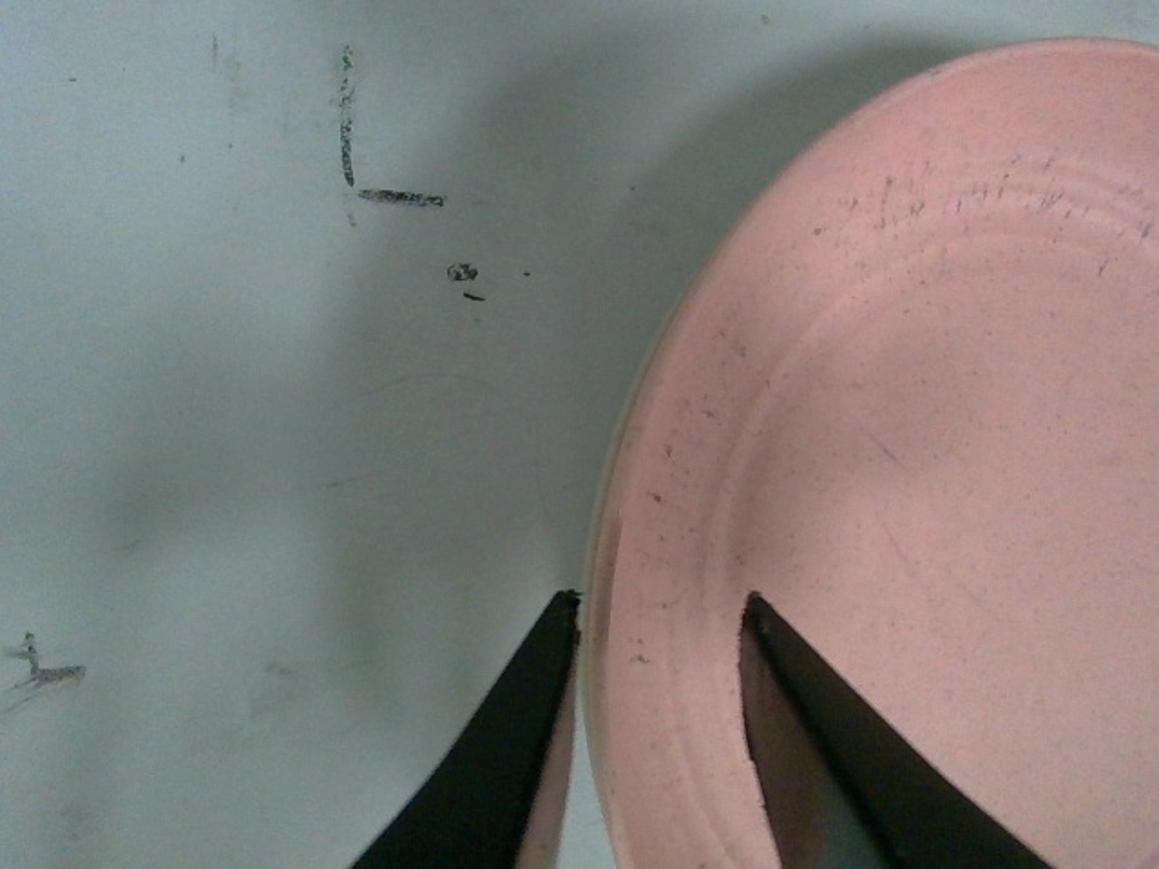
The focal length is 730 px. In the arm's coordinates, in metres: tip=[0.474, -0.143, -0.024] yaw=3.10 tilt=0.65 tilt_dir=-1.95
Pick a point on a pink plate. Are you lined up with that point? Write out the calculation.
Pink plate: pixel (891, 429)
Going straight down, the gripper lands at: (595, 579)
Gap right in the image ~ 0.072 m
Gap up in the image ~ 0.031 m
Image right, in the arm's axes = (cos(yaw), sin(yaw)) = (cos(3.10), sin(3.10)) = (-0.999, 0.042)
Image up, in the arm's axes = (-sin(yaw), cos(yaw)) = (-0.042, -0.999)
Move = gap right * image right + gap up * image up = 0.072 * (-0.999, 0.042) + 0.031 * (-0.042, -0.999) = (-0.073, -0.028) m
Target = tip + move = (0.474, -0.143) + (-0.073, -0.028) = (0.401, -0.171) m
Distance to move = sqrt((-0.073)**2 + (-0.028)**2) = 0.078 m
Lined up (within 0.02 m)? 0.078 >= 0.02, so no
